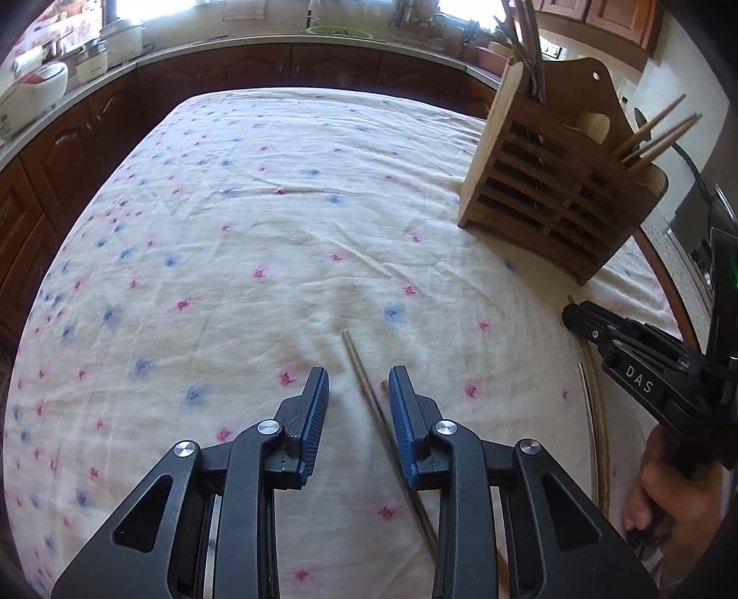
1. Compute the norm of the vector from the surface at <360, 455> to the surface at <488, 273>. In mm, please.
Roughly 145 mm
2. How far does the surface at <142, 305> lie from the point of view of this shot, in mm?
Roughly 128 mm
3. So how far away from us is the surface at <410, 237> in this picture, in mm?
Roughly 188 mm
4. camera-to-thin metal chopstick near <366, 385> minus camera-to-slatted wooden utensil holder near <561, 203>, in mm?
Roughly -30 mm
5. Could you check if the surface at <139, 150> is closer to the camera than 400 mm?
Yes
